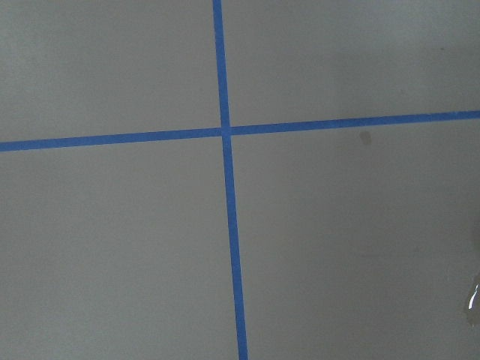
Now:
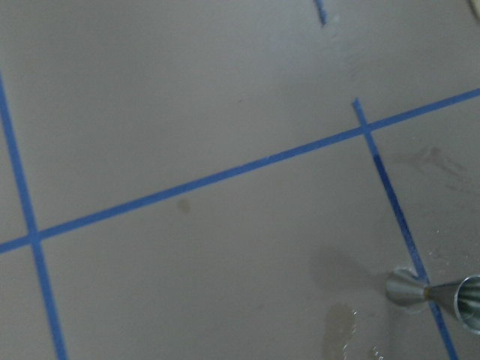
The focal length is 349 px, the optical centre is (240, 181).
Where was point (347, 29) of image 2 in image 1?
out of view
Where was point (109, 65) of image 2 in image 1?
out of view
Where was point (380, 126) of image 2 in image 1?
out of view
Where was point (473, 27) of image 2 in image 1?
out of view
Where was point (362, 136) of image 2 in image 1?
out of view
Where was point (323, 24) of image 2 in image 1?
out of view
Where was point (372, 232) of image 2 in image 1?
out of view
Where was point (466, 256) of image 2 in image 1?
out of view
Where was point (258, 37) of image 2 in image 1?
out of view
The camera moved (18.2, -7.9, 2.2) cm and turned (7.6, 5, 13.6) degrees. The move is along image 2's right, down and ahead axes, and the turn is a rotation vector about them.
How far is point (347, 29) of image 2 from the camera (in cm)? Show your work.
In image 1: out of view, so can't triangulate
Depth ≈ 47.5 cm
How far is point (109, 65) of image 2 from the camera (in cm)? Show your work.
In image 1: out of view, so can't triangulate
Depth ≈ 41.9 cm
